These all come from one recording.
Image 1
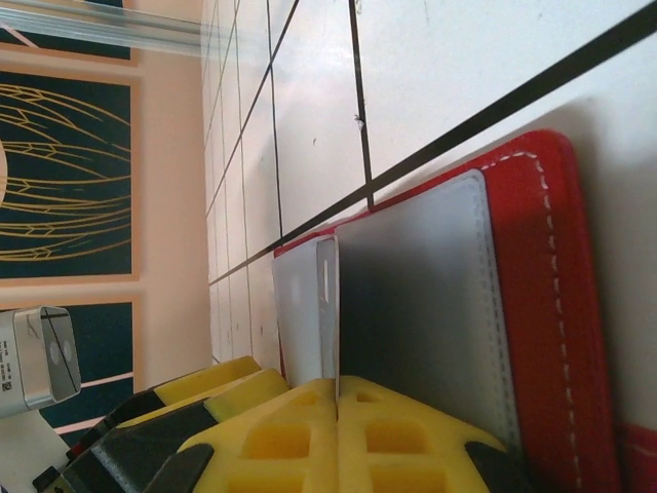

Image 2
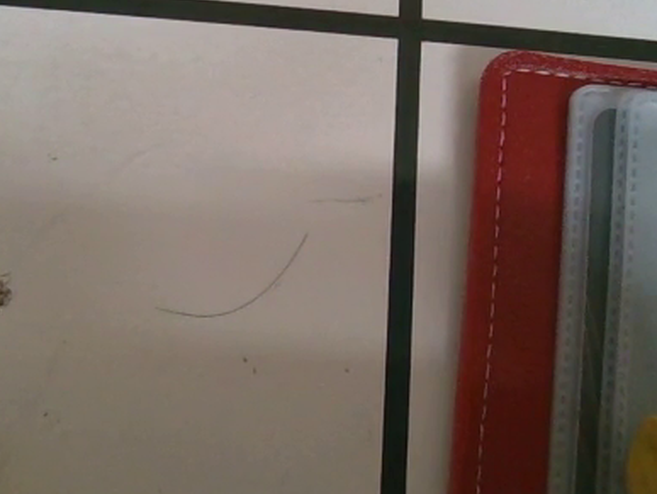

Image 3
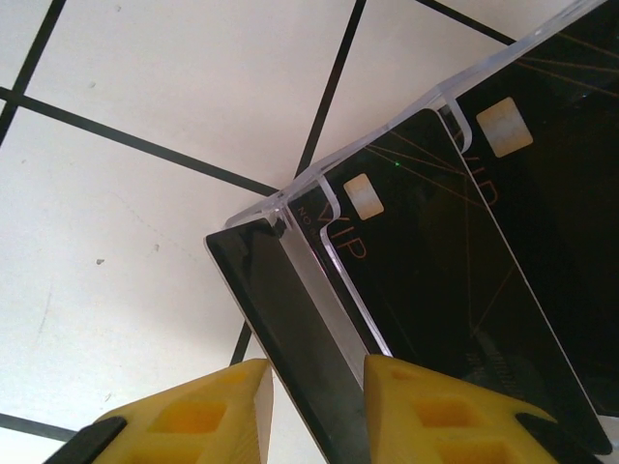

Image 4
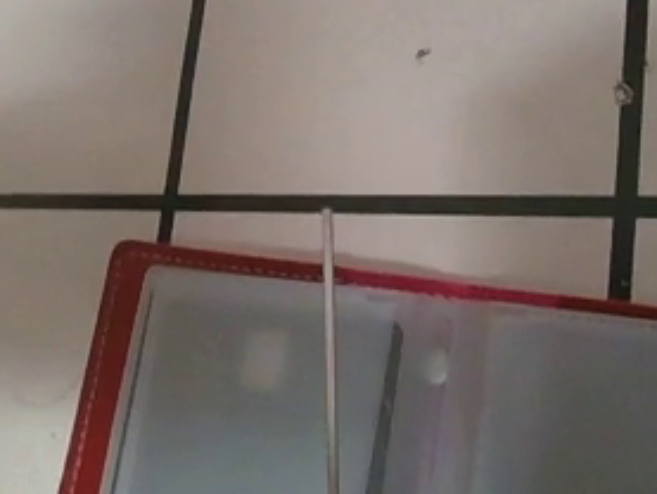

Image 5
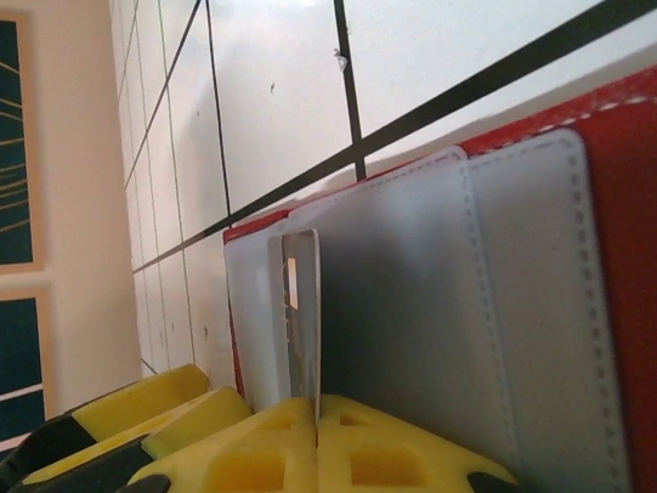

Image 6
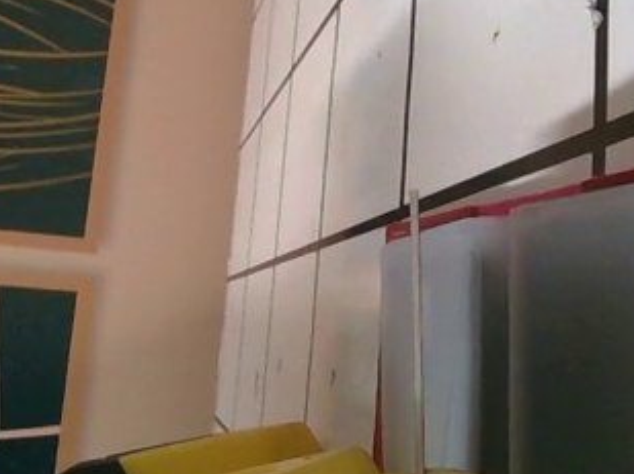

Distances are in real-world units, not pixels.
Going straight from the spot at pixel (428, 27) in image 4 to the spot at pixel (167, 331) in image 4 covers 0.09 m.
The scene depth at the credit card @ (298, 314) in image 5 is 0.12 m.
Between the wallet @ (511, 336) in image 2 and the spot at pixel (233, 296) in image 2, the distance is 0.04 m.
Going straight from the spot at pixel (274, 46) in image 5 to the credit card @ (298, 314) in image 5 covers 0.08 m.
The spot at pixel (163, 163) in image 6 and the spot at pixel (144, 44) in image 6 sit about 0.10 m from each other.
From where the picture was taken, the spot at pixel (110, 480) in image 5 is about 0.12 m away.
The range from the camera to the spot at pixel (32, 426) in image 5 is 0.54 m.
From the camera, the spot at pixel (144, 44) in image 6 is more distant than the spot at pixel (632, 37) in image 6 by 0.57 m.
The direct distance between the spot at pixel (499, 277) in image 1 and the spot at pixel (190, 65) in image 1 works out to 0.75 m.
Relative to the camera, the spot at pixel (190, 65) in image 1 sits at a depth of 0.68 m.
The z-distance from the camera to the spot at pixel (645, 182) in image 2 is 0.10 m.
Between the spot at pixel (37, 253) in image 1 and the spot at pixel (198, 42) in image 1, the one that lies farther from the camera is the spot at pixel (198, 42) in image 1.
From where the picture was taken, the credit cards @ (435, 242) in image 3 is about 0.09 m away.
